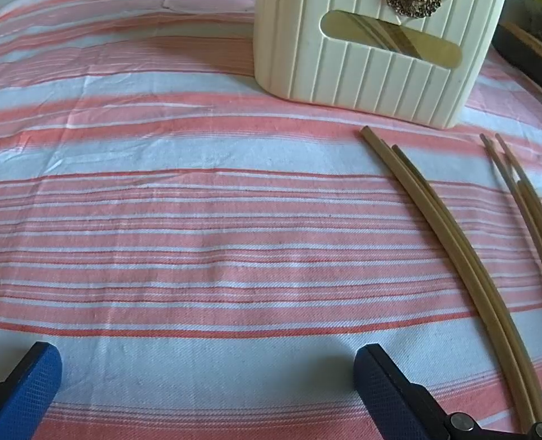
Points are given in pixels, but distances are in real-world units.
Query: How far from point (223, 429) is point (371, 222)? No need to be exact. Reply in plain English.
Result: Approximately 0.11 metres.
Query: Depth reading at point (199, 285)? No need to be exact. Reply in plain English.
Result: I'd say 0.12 metres.
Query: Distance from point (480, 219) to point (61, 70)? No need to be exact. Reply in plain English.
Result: Roughly 0.31 metres.
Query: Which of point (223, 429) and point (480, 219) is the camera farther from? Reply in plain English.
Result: It's point (480, 219).
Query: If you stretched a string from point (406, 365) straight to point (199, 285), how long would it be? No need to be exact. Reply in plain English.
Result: Close to 0.08 metres.
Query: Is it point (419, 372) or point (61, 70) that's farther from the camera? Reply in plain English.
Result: Point (61, 70) sits farther back.
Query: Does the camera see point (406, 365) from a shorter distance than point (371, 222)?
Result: Yes.
